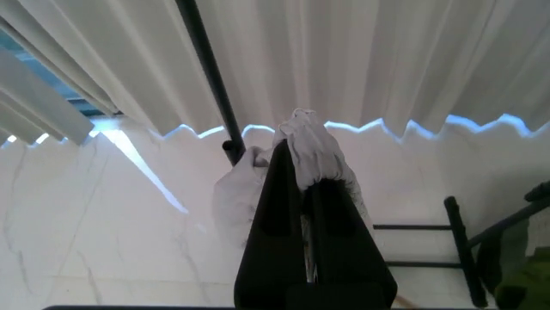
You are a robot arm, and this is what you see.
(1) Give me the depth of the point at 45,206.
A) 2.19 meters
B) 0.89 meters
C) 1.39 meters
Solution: C) 1.39 meters
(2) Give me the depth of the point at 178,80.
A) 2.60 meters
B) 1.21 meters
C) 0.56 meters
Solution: B) 1.21 meters
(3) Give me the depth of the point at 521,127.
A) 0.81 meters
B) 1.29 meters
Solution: B) 1.29 meters
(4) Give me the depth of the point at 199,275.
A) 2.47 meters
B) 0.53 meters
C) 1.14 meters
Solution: C) 1.14 meters
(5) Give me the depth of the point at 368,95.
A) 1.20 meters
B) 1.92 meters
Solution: A) 1.20 meters
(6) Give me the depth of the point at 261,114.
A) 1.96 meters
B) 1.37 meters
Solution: B) 1.37 meters
